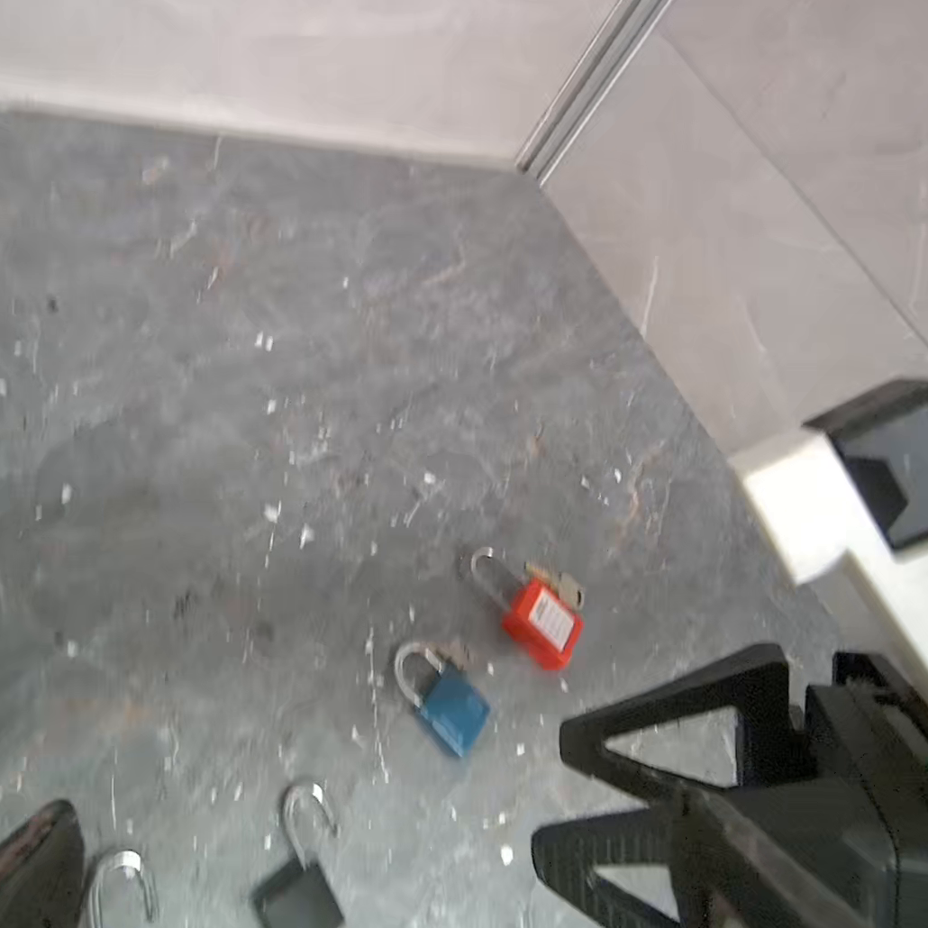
- Sweeping the gripper from the image's left edge toward its right edge, which object does it meet first, the blue padlock at (453, 708) or the matt black padlock at (297, 904)?
- the matt black padlock
- From the camera's view, which side of the blue padlock at (453, 708) faces away from the matt black padlock at (297, 904), left or right, so a sideways reach there won't hit the matt black padlock at (297, 904)?
- right
- At a constant speed, which of the matt black padlock at (297, 904) or the red padlock at (543, 622) would the camera reach sooner if heading straight for it?
- the matt black padlock
- If you cropped rows off the bottom of the photo one at a time, which of the blue padlock at (453, 708) or the matt black padlock at (297, 904) would disappear first?
- the matt black padlock
- After a quarter turn clockwise of the image, which of the blue padlock at (453, 708) or the matt black padlock at (297, 904) lies closer to the right edge?
- the blue padlock
